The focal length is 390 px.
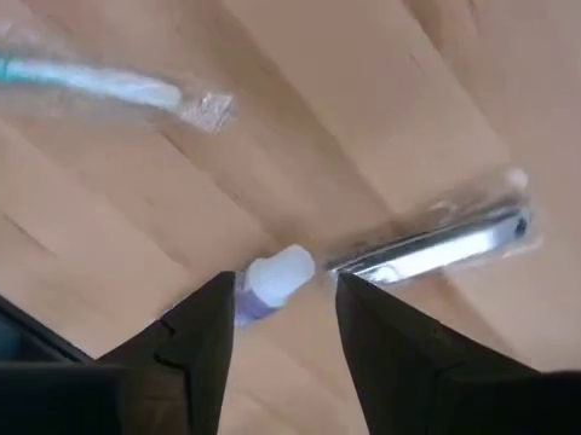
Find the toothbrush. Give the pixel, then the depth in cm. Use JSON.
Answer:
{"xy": [55, 74], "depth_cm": 13.7}

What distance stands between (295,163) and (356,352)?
0.083 metres

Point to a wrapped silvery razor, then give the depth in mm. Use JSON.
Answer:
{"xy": [432, 247], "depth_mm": 164}

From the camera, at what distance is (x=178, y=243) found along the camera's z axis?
0.588ft

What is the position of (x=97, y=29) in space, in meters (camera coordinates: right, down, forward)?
(-0.067, -0.066, 0.132)

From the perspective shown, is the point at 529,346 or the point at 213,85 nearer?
the point at 213,85

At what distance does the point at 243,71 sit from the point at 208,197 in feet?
0.178

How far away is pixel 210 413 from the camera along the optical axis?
74mm

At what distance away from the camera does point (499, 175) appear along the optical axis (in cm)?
15.2

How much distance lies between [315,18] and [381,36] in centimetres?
2.2

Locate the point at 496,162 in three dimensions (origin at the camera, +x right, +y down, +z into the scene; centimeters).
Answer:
(7.4, -2.0, 14.9)

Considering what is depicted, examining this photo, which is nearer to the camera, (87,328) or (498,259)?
(498,259)

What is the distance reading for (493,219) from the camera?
0.160m

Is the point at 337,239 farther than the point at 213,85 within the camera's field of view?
Yes

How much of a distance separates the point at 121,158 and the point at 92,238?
0.049 m

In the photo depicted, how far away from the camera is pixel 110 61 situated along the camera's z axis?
0.137 m

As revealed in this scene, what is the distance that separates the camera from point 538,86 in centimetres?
13.5

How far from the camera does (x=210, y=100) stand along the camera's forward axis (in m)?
0.143

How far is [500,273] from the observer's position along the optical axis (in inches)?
6.90
